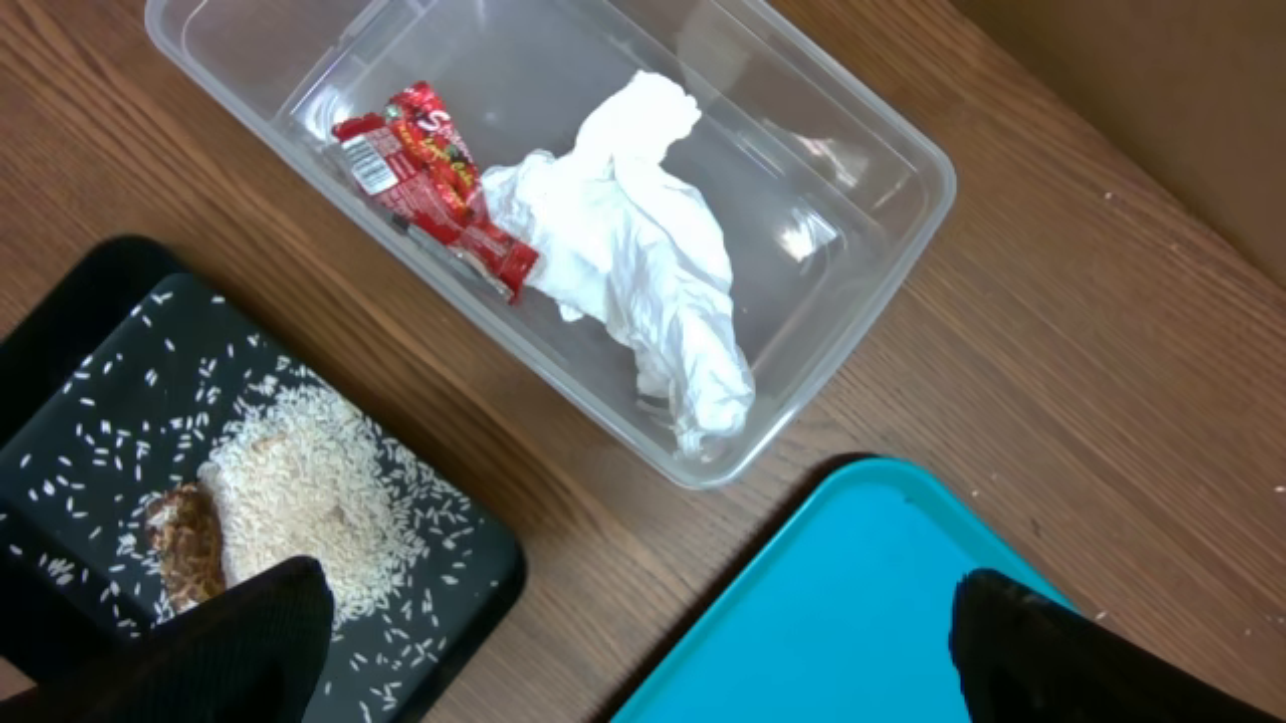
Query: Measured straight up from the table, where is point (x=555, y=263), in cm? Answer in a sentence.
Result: Relative to the table, the height of point (x=555, y=263) is 3.4 cm.
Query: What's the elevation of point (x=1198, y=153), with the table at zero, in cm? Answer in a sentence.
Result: Measured up from the table, point (x=1198, y=153) is at 3.3 cm.
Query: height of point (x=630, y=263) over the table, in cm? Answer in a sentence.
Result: Point (x=630, y=263) is 5.2 cm above the table.
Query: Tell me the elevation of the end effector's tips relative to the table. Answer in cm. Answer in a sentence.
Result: The tool tip's height over the table is 27.3 cm.
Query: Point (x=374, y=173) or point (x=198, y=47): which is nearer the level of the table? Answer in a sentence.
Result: The one that's lower is point (x=374, y=173).
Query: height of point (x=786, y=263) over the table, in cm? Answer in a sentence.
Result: Point (x=786, y=263) is 0.0 cm above the table.
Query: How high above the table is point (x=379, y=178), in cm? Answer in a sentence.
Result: Point (x=379, y=178) is 2.8 cm above the table.
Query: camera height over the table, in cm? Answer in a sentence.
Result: The lens's height over the table is 37.1 cm.
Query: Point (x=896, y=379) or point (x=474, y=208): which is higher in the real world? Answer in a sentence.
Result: The one that's higher is point (x=474, y=208).
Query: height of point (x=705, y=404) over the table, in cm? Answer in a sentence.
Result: Measured up from the table, point (x=705, y=404) is at 8.1 cm.
